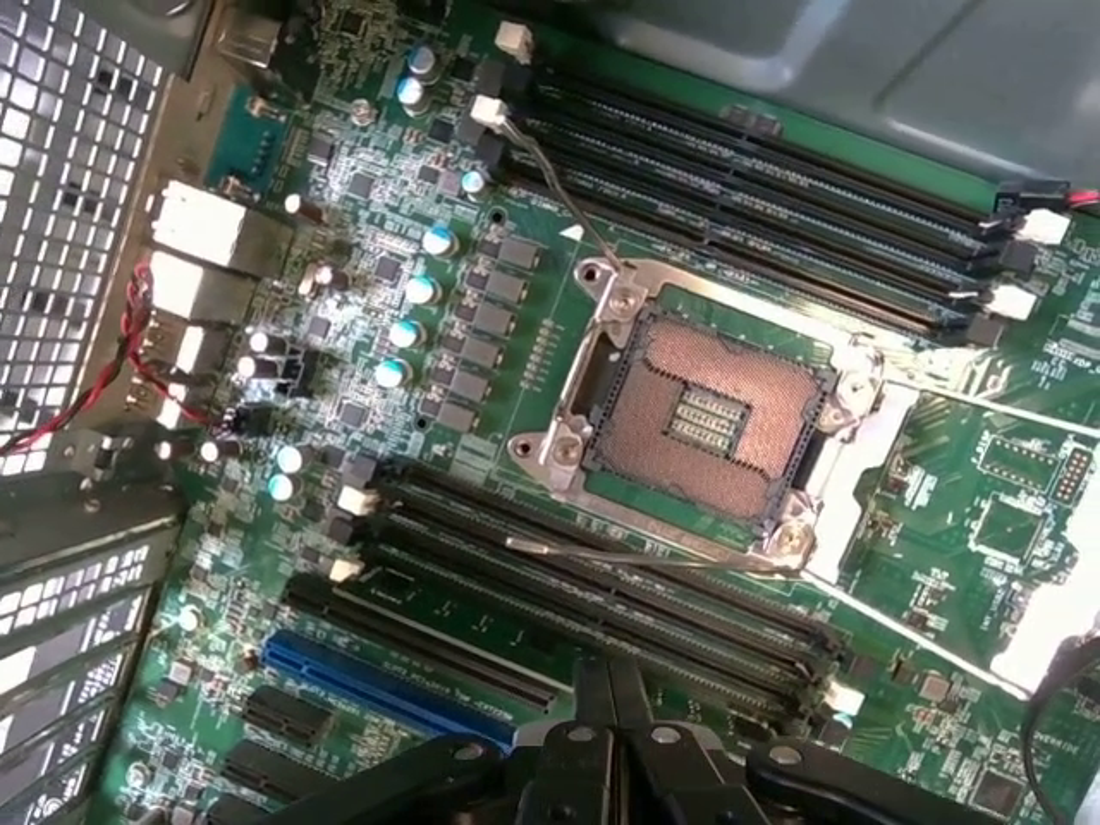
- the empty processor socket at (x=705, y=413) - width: 0.059 m
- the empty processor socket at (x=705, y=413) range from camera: 0.200 m
